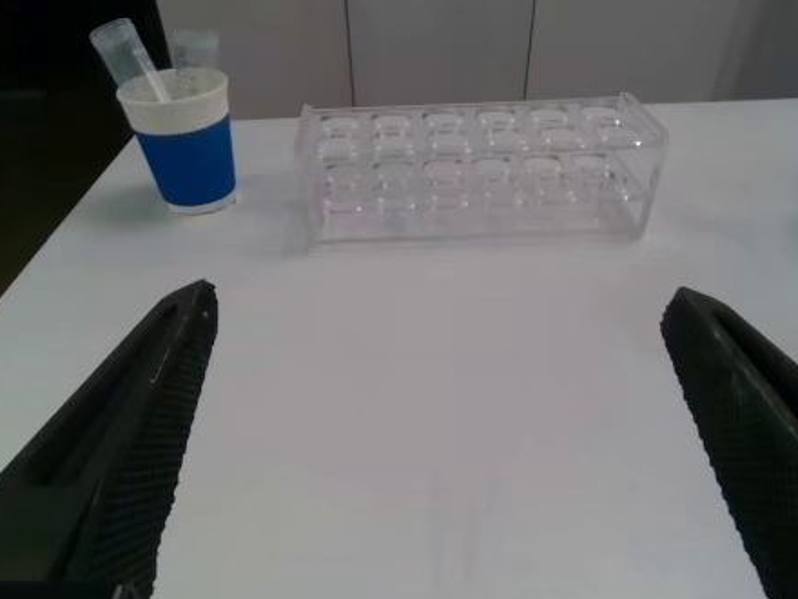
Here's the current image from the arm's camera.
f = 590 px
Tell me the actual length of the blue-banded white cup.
105mm

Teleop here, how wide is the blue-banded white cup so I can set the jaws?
66mm

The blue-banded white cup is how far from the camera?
406mm

